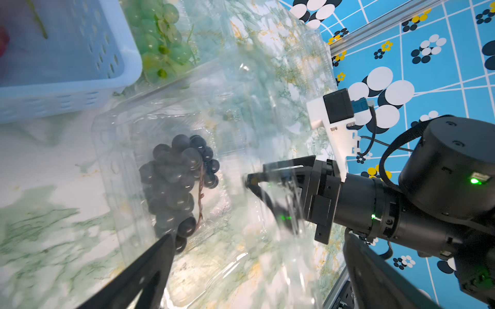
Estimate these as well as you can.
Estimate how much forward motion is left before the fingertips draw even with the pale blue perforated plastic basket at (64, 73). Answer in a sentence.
The approach-axis offset between the TCP and the pale blue perforated plastic basket at (64, 73) is 10.4 centimetres.

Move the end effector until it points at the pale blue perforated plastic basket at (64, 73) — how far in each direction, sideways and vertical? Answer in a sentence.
The alignment correction needed for the pale blue perforated plastic basket at (64, 73) in the end effector's frame is 17.3 centimetres to the left and 7.2 centimetres up.

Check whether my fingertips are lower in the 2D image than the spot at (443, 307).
No.

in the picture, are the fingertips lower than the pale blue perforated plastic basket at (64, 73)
Yes.

